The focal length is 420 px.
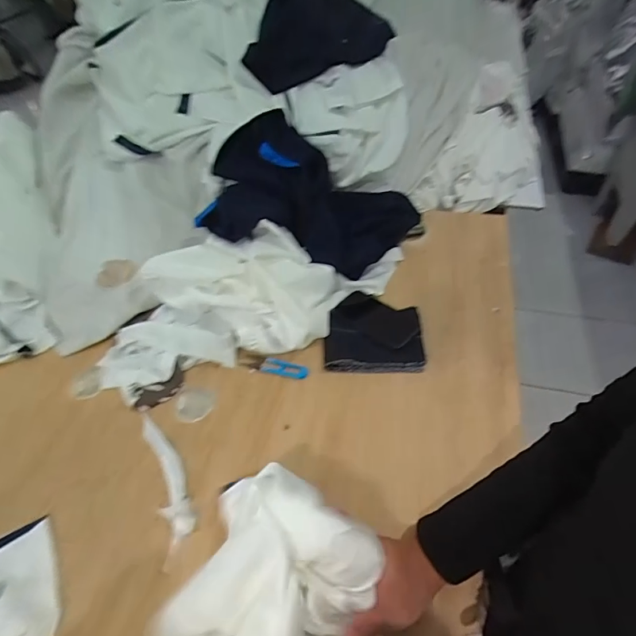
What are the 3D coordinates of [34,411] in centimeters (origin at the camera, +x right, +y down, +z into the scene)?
(-48.6, 16.0, 71.2)

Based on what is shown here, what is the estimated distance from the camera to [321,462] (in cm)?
59.5

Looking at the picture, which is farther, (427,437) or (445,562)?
(427,437)

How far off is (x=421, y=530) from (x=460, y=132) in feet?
2.810

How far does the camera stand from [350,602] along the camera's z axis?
0.407m

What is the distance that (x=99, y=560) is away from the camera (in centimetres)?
52.4

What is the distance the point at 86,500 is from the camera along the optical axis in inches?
22.49

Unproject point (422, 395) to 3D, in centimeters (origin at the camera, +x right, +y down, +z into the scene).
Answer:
(16.6, 12.3, 66.0)

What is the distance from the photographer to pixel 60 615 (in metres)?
0.488

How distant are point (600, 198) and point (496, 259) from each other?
1.934 metres

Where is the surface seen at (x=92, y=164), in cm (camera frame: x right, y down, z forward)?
(-41.0, -28.0, 75.7)

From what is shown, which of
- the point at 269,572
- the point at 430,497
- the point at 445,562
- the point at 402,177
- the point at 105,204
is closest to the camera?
the point at 269,572

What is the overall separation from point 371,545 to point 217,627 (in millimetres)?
178

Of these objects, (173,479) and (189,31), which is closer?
(173,479)

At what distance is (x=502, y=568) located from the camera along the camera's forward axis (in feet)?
1.444

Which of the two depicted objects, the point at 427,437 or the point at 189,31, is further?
the point at 189,31

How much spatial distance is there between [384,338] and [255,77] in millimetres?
581

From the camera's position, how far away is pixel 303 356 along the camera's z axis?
71.6cm

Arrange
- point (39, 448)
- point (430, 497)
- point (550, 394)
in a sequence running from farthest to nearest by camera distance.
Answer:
1. point (550, 394)
2. point (39, 448)
3. point (430, 497)

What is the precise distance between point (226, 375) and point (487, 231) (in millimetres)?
656

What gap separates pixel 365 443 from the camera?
24.15 inches

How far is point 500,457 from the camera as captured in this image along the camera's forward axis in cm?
58.0

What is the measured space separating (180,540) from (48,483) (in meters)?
0.249
